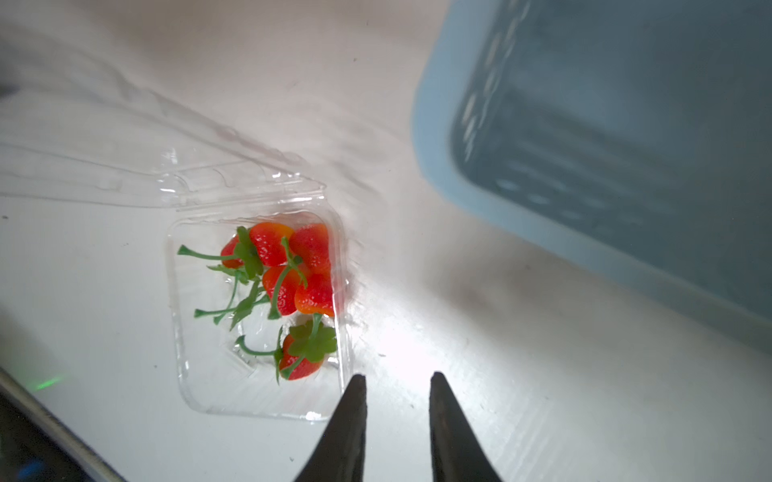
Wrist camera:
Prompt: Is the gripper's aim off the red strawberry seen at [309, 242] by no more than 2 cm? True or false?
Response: false

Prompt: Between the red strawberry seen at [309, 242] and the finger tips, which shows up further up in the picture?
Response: the red strawberry seen at [309, 242]

